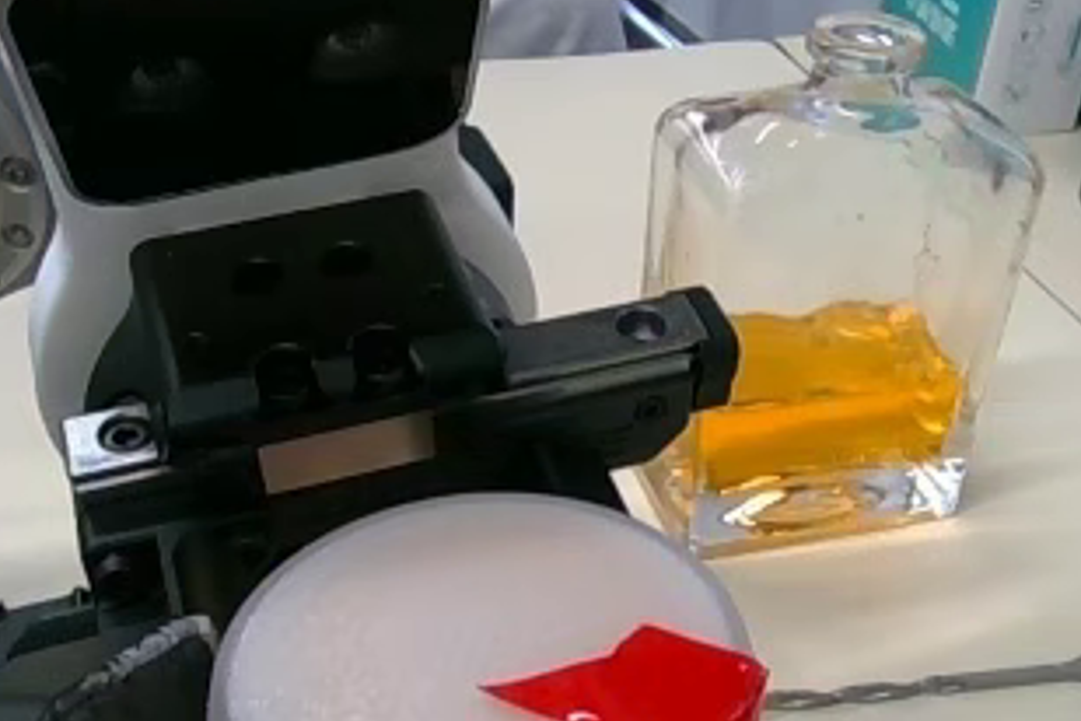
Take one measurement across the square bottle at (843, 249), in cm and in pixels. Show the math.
Real size ≈ 14.3 cm
Edge pixels: (843, 19), (843, 533)
Size in the image = 533 − 19 = 514 px
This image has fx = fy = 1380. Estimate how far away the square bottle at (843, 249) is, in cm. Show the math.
Depth = focal length × real size ÷ size in the image = 1380 × 14.3 ÷ 514 = 38.4 cm
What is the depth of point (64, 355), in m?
0.15
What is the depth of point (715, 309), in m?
0.14
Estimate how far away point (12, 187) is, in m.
0.21
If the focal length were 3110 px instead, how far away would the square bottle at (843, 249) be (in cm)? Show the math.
Depth = focal length × real size ÷ size in the image = 3110 × 14.3 ÷ 514 = 86.5 cm
